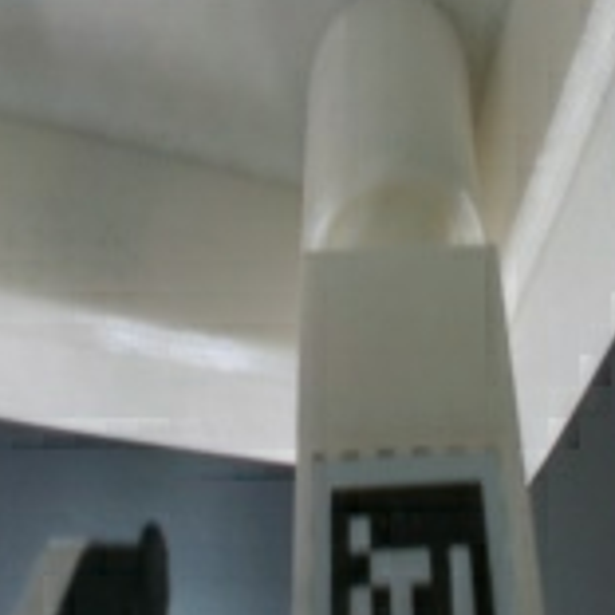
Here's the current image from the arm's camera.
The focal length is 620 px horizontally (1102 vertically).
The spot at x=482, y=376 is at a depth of 86 mm.
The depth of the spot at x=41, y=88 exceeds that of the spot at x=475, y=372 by 44 mm.
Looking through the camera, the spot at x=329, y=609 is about 77 mm away.
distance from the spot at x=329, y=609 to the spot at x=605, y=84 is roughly 58 mm
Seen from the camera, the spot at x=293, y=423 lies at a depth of 138 mm.
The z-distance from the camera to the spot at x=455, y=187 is 101 mm.
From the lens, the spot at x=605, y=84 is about 89 mm away.
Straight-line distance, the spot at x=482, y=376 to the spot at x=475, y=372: 1 mm.
